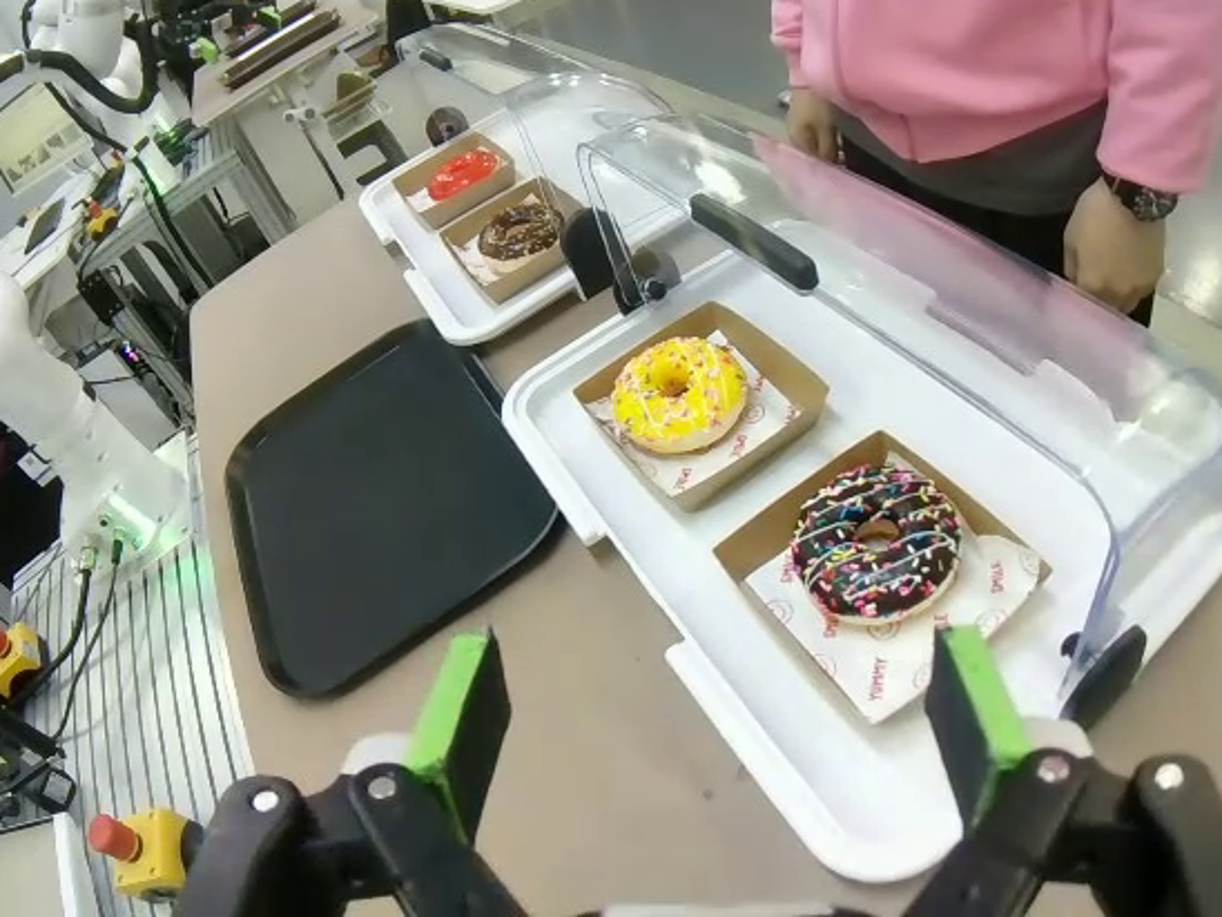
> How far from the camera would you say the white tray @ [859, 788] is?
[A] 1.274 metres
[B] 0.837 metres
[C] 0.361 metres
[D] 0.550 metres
[C] 0.361 metres
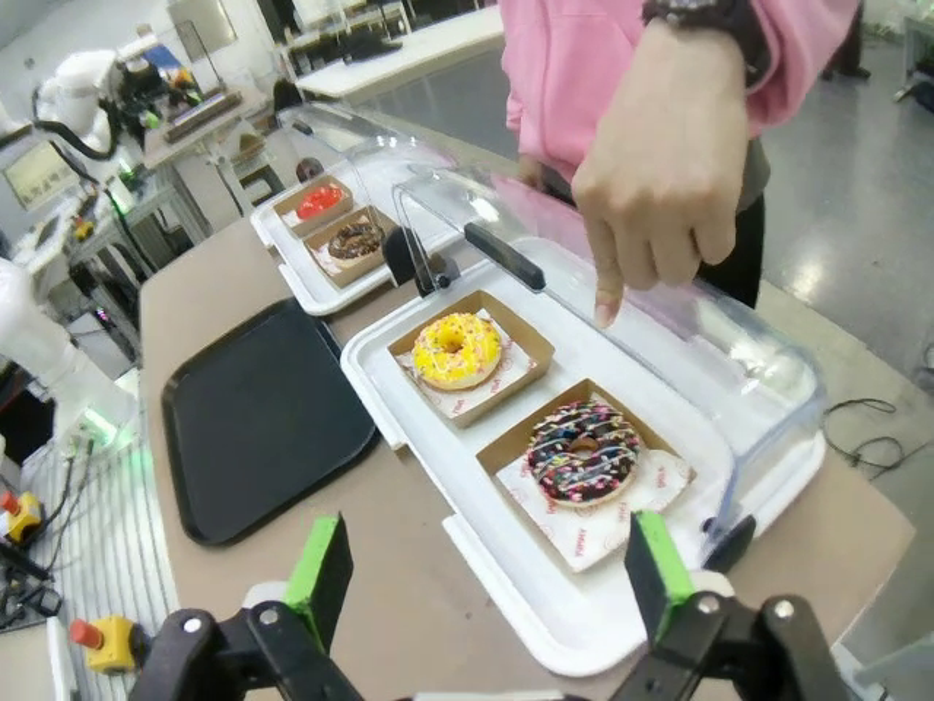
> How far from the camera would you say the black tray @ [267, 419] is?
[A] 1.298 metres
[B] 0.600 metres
[B] 0.600 metres
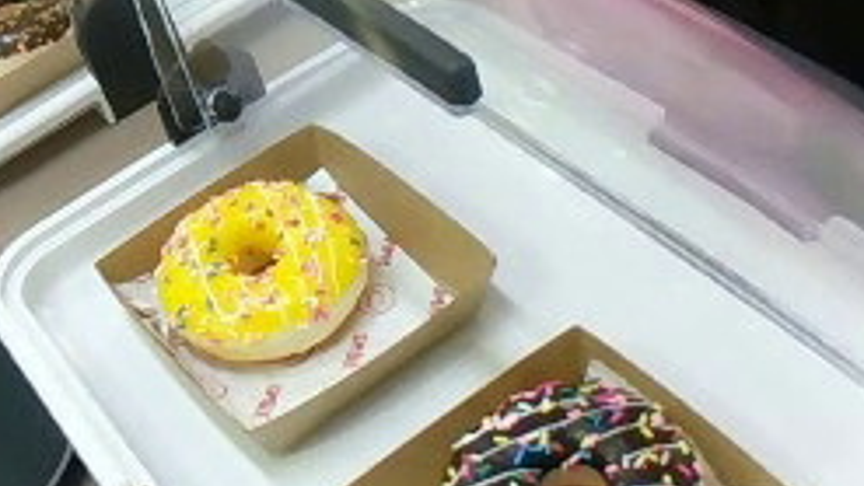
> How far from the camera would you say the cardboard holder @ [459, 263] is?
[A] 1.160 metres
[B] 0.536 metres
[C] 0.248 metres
[B] 0.536 metres
